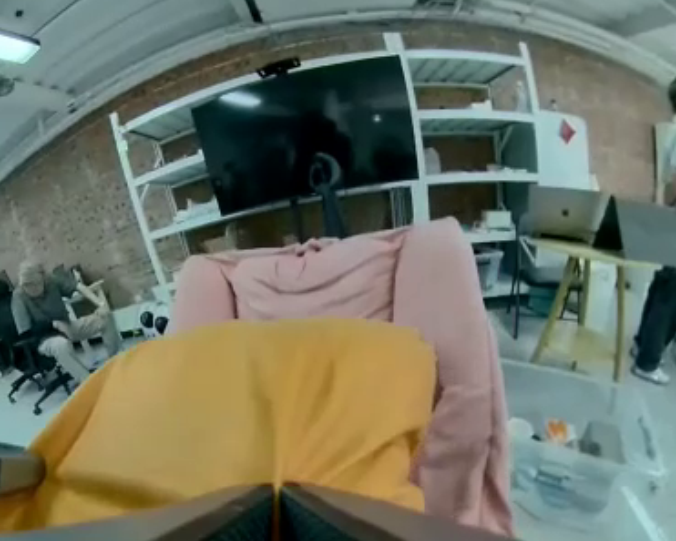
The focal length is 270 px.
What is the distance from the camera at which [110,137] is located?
2075 millimetres

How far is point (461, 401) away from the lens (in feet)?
1.107

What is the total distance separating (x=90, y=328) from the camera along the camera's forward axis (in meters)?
1.538

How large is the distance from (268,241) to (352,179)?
1076mm

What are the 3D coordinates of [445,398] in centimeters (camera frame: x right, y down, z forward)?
(16.1, 17.3, 36.2)

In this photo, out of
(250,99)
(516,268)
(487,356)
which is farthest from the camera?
(516,268)

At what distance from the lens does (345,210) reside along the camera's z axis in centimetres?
240.3

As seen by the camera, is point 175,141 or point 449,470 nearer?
point 449,470

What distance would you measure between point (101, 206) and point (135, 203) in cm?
103.6

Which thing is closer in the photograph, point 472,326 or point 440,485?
point 440,485

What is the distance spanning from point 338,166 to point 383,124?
0.563 metres

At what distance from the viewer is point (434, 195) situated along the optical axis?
243.1cm

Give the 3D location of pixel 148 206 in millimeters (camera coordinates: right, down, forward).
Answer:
(-1723, -694, 2257)

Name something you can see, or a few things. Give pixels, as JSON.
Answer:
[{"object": "clear bin", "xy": [571, 465]}]

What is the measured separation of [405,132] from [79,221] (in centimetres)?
307.7

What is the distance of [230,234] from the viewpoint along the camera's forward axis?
1.830 meters

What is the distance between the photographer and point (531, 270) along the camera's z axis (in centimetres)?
176.1

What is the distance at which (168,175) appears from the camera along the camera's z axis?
5.848 feet
